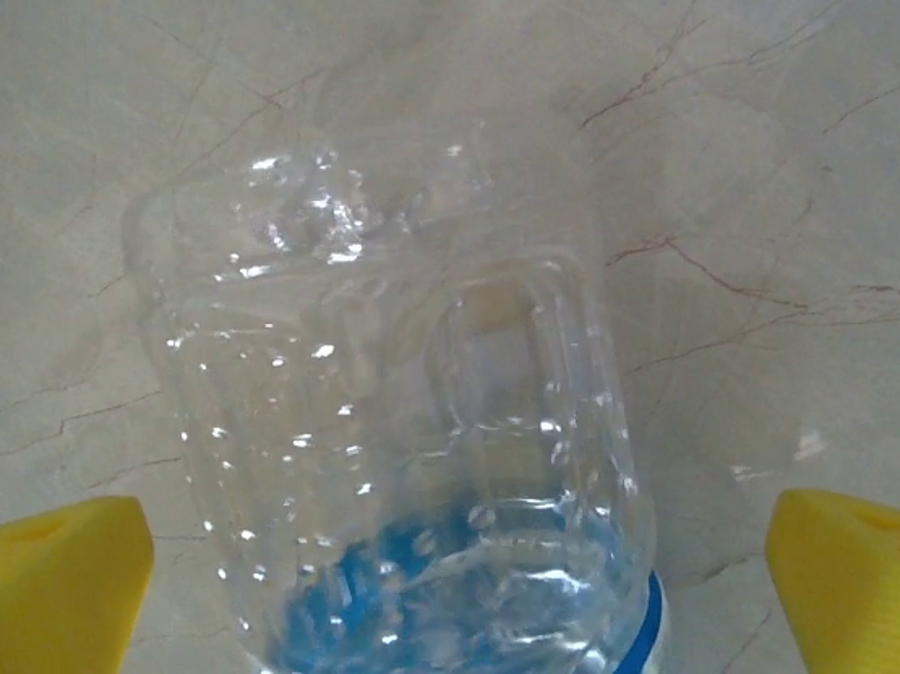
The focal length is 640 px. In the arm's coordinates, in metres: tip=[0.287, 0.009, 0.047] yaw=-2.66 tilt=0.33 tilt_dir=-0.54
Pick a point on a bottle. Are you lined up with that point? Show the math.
Bottle: at (404, 431)
Where the gripper would land: (485, 439)
Error right in the picture: about -0.017 m
Error up in the picture: about 0.001 m
Picture right, in the arm's axes = (cos(yaw), sin(yaw)) = (cos(-2.66), sin(-2.66)) = (-0.886, -0.463)
Picture up, in the arm's axes = (-sin(yaw), cos(yaw)) = (0.463, -0.886)
Move = error right * picture right + error up * picture up = -0.017 * (-0.886, -0.463) + 0.001 * (0.463, -0.886) = (0.016, 0.007) m
Goal = tip + move = (0.287, 0.009) + (0.016, 0.007) = (0.303, 0.016) m
Length of the move = sqrt(0.016^2 + 0.007^2) = 0.017 m
Lined up (within 0.02 m)? 0.017 < 0.02, so yes
